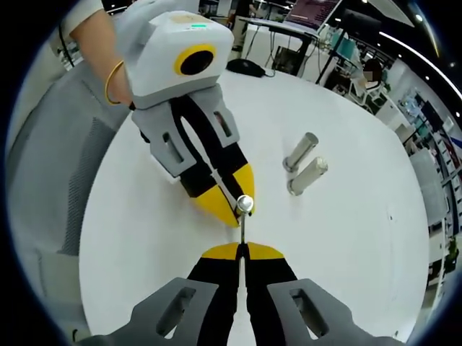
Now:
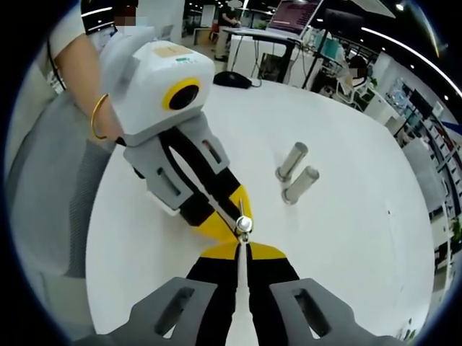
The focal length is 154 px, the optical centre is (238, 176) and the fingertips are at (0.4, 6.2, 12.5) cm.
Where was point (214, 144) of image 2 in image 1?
[225, 117]
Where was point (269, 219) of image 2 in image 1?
[272, 208]
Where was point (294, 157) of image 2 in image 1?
[304, 147]
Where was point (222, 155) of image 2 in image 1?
[233, 129]
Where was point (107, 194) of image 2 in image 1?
[112, 165]
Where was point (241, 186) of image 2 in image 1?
[247, 164]
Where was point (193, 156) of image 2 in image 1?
[202, 126]
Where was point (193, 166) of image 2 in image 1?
[201, 136]
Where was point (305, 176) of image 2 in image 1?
[313, 167]
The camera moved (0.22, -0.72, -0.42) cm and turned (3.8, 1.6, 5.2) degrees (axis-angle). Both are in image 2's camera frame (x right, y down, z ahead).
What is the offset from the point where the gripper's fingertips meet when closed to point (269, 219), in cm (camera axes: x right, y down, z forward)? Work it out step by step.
Match in image 1: (272, 208)
Lens distortion: small
With the camera's turn undone = (272, 208) rotated by (-3.8, -1.6, -5.2) degrees = (271, 216)
Shift in y = 216 - 219 = -3 px, too small to triangulate
Depth ≈ 19.0 cm
Right of the camera ≈ 4.1 cm
Down from the camera ≈ 5.6 cm
From the fingertips = (right, down, depth) - fingertips = (4.1, 5.6, 19.0) - (0.4, 6.2, 12.5) = (3.7, -0.6, 6.5) cm
Between the fingers? no
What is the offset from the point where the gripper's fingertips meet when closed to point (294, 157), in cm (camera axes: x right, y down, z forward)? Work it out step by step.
Match in image 1: (304, 147)
Lens distortion: small
With the camera's turn undone = (304, 147) rotated by (-3.8, -1.6, -5.2) degrees = (296, 152)
Shift in y = 152 - 157 = -5 px, too small to triangulate
Depth ≈ 18.6 cm
Right of the camera ≈ 7.3 cm
Down from the camera ≈ -2.4 cm
From the fingertips = (right, down, depth) - fingertips = (7.3, -2.4, 18.6) - (0.4, 6.2, 12.5) = (6.9, -8.6, 6.1) cm
Between the fingers? no
